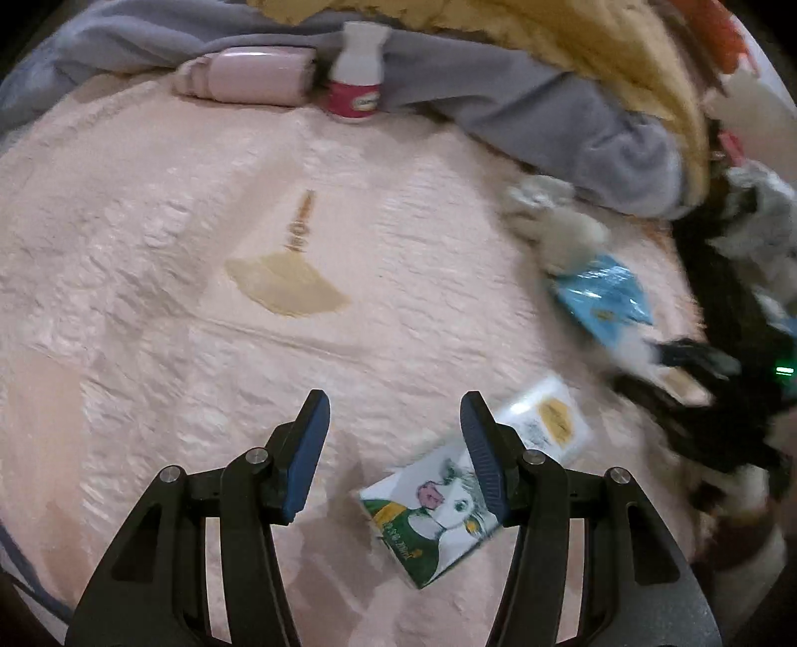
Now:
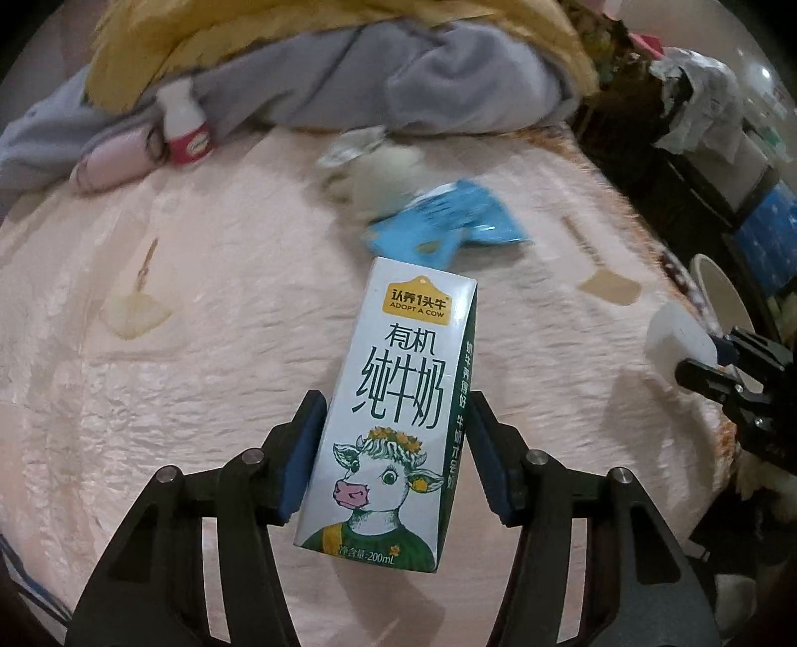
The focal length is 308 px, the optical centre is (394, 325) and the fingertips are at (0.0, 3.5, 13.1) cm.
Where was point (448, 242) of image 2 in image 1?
[617, 314]
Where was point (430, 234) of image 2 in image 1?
[605, 304]
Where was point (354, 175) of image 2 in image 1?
[550, 227]
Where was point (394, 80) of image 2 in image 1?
[589, 146]
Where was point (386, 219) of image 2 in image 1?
[569, 278]
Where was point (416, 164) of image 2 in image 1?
[604, 242]
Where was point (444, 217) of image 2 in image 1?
[611, 290]
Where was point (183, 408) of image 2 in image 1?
[373, 427]
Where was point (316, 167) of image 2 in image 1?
[507, 195]
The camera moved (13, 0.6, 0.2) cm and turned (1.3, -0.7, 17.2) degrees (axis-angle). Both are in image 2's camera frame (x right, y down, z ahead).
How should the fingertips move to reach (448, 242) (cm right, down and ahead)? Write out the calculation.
In image 1: (617, 314)
Lens distortion: too large to triangulate
Estimated depth ≈ 19.2 cm
Right of the camera ≈ 3.5 cm
Down from the camera ≈ -5.4 cm
Offset = (right, down, depth) - fingertips = (3.5, -5.4, 19.2) - (0.0, 3.5, 13.1) = (3.5, -8.9, 6.1) cm
If I closed now, would that point be between the fingertips? no
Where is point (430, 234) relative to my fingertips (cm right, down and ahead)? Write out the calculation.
In image 1: (605, 304)
Lens distortion: too large to triangulate
Estimated depth ≈ 19.8 cm
Right of the camera ≈ 2.4 cm
Down from the camera ≈ -6.0 cm
Offset = (right, down, depth) - fingertips = (2.4, -6.0, 19.8) - (0.0, 3.5, 13.1) = (2.4, -9.5, 6.7) cm
If I closed now, would that point be between the fingertips? no
